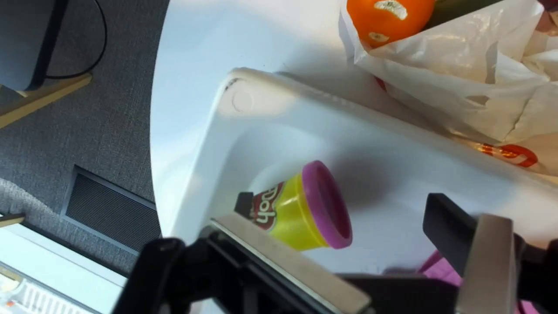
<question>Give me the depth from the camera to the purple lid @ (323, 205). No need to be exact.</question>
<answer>16 centimeters.</answer>
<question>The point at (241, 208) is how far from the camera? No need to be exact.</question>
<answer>14 centimeters.</answer>
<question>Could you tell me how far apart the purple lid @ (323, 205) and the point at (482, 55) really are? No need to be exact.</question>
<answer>17 centimeters.</answer>
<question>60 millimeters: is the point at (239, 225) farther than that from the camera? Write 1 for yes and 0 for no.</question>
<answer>1</answer>
